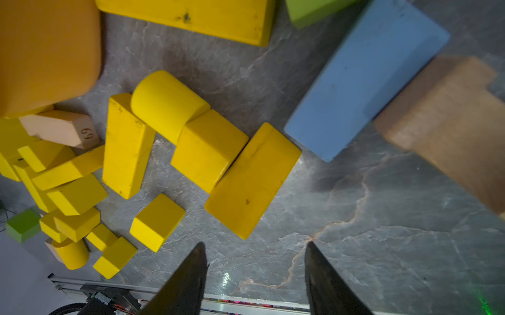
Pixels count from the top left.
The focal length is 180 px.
1. To get the blue block at pixel x=395, y=38 more centred, should the arm rotate the camera a bit left?
no
2. Of the yellow block at pixel x=167, y=105 or the green block at pixel x=307, y=11, which would a right-moving sweep hit last?
the green block
3. Would it be wrong to say the blue block at pixel x=395, y=38 is in the left half of the picture?
yes
4. If a flashlight at the green block at pixel x=307, y=11 were aimed straight at the yellow block at pixel x=167, y=105, which way across the photo would its beam point, right or left?
left
